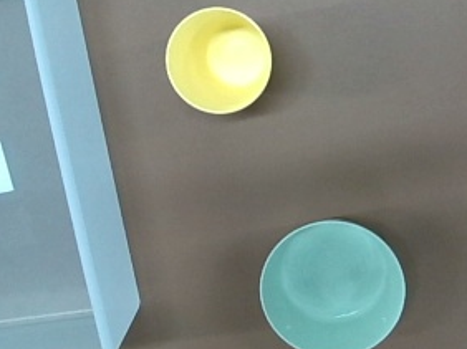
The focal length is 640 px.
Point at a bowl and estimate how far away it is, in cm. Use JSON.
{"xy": [332, 288], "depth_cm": 55.4}
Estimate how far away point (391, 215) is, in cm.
54.8
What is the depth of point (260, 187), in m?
0.55
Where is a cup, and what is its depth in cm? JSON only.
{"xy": [219, 60], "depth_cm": 52.5}
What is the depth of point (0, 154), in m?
0.54
